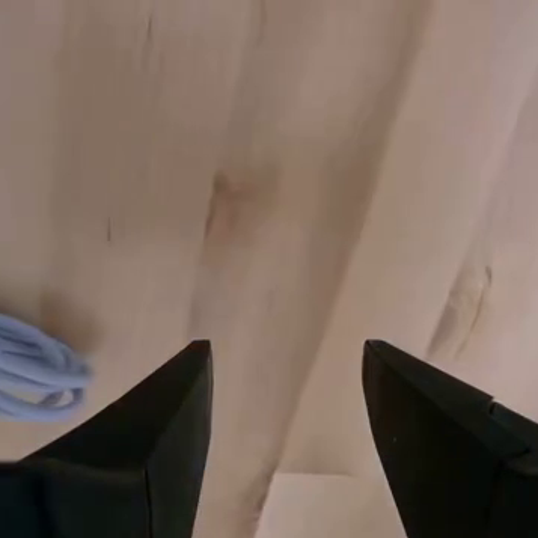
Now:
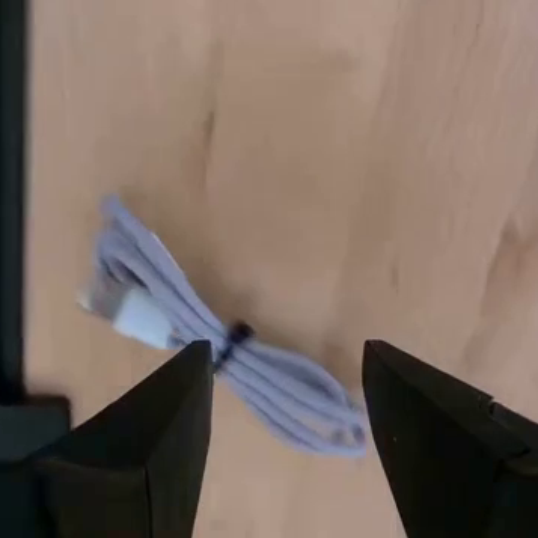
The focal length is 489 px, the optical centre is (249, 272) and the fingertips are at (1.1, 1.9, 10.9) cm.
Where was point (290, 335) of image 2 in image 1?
out of view
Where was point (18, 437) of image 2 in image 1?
out of view
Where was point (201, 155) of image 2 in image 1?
out of view
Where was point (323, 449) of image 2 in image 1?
[21, 415]
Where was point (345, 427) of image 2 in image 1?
[59, 391]
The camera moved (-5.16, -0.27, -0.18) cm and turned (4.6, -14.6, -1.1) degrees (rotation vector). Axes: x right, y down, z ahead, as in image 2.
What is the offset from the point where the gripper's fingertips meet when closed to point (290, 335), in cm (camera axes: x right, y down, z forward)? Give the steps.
Match in image 1: out of view, so can't triangulate
Estimated depth ~ 16.8 cm
Right of the camera = (x - centre x) * depth / focal length = (290 - 249) * 16.8 / 489 = 1.4 cm
Down from the camera = (y - centre y) * depth / focal length = (335 - 272) * 16.8 / 489 = 2.2 cm
From the fingertips = (right, down, depth) - fingertips = (1.4, 2.2, 16.8) - (1.1, 1.9, 10.9) = (0.3, 0.3, 5.9) cm
Between the fingers? no
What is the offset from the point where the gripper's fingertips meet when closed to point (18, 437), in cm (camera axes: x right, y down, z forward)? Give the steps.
Match in image 1: out of view, so can't triangulate
Estimated depth ~ 18.1 cm
Right of the camera = (x - centre x) * depth / focal length = (18 - 249) * 18.1 / 489 = -8.6 cm
Down from the camera = (y - centre y) * depth / focal length = (437 - 272) * 18.1 / 489 = 6.1 cm
From the fingertips = (right, down, depth) - fingertips = (-8.6, 6.1, 18.1) - (1.1, 1.9, 10.9) = (-9.7, 4.2, 7.2) cm
Between the fingers? no
